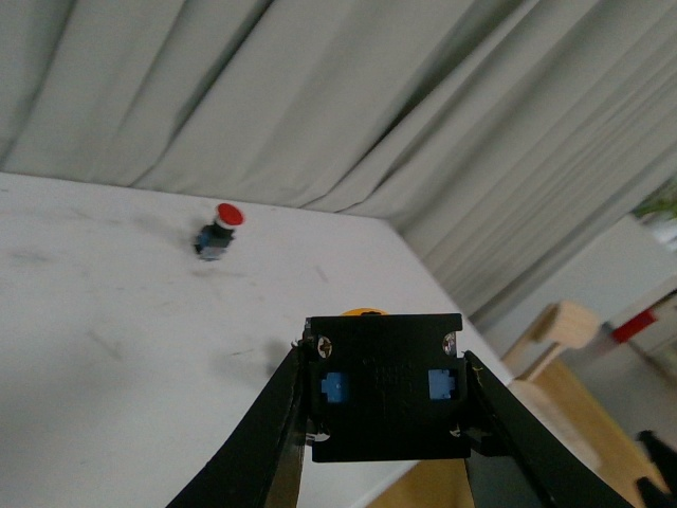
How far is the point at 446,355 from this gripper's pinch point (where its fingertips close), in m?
0.019

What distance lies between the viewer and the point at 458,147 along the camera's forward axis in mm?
882

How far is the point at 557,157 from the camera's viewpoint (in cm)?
101.8

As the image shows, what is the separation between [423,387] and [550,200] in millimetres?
1225

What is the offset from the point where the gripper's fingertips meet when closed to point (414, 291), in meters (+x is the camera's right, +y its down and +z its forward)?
(0.148, 0.045, 0.784)

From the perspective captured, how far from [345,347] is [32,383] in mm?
359

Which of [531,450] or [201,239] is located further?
[201,239]

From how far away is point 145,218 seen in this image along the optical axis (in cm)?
54.7

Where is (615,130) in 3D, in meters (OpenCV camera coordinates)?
(0.679, -0.318, 1.029)

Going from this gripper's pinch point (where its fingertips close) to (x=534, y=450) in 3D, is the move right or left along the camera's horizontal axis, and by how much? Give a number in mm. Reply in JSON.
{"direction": "right", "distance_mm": 23}

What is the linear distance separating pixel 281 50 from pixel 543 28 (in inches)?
17.41

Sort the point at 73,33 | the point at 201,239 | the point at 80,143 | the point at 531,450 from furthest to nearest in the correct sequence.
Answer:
the point at 201,239
the point at 80,143
the point at 73,33
the point at 531,450

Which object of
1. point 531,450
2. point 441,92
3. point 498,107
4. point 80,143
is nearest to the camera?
point 531,450

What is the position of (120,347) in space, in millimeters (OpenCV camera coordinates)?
(-211, 84, 404)

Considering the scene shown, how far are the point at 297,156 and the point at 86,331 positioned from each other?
398 mm

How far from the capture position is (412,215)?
3.351ft

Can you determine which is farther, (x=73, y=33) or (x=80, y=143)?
(x=80, y=143)

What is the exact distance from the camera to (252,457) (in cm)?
6.5

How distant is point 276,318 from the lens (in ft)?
1.868

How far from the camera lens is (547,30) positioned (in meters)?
0.661

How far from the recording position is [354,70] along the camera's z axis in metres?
0.572

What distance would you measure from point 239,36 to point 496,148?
63.4cm

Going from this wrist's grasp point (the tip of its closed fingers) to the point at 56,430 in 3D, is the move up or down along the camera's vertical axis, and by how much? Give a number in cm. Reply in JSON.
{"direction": "down", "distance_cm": 11.1}

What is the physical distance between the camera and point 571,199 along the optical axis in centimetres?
120.2

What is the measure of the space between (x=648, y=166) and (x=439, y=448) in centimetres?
154.6

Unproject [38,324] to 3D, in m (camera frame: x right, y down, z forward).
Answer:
(-0.267, 0.057, 0.371)

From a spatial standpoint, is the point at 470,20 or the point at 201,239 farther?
the point at 470,20
